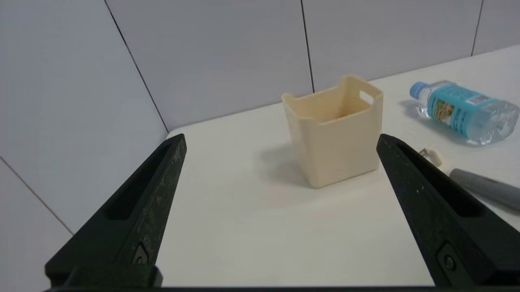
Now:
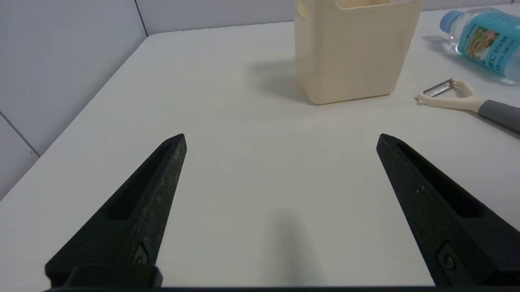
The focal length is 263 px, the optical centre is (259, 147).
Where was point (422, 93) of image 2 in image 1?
hidden
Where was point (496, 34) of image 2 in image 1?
[452, 106]
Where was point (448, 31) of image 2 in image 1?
[417, 98]
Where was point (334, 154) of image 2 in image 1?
[335, 235]
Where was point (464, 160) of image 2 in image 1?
hidden
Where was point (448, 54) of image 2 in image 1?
[421, 118]
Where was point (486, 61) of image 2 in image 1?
[451, 126]
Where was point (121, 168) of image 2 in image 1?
[168, 269]
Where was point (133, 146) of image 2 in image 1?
[174, 246]
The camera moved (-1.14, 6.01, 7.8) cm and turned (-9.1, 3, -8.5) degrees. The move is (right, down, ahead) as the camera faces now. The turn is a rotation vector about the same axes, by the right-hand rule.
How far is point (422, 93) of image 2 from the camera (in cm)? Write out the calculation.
In image 1: hidden, so can't triangulate
Depth ~ 31.7 cm
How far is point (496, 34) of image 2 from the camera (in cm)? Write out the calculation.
In image 1: (452, 106)
Lens distortion: small
Corrected for the turn = (452, 106) rotated by (9.1, -3, 8.5) degrees = (444, 93)
Disparity in y = 93 - 34 = 59 px
Pixels from centre = 93 - 147 = -54 px
Depth = (focal length * move down - pixels from centre * move ahead) / disparity = (263 * 6.01 - (-54) * 7.8) / 59 = (1580.63 - (-421.2)) / 59 = 2001.83 / 59 = 33.9 cm
